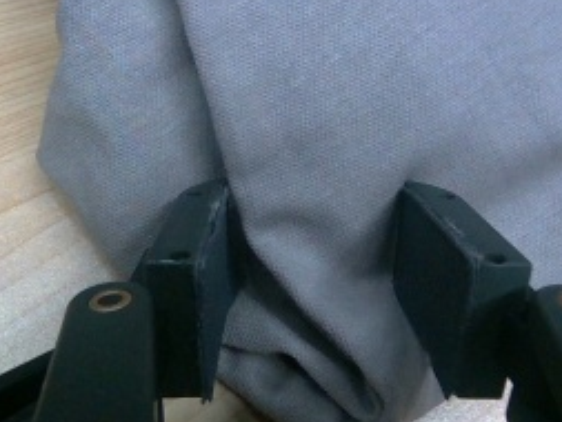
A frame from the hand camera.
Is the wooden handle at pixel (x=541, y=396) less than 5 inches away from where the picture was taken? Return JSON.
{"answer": null}
